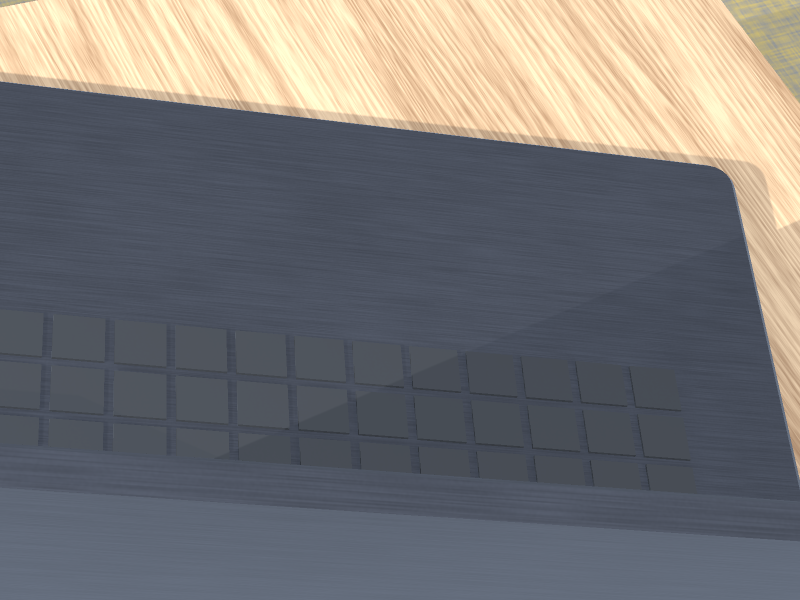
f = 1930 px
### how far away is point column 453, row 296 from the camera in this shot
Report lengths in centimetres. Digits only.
64.2

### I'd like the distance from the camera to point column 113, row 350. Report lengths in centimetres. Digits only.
59.5

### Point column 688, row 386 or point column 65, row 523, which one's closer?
point column 65, row 523

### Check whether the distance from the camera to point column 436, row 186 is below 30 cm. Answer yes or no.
No.

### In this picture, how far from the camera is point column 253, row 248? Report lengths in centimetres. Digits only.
63.3

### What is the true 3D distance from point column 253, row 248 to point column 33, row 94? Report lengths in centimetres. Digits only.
9.2

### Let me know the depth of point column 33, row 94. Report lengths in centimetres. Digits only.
64.7

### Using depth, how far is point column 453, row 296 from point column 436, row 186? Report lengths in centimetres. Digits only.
4.7

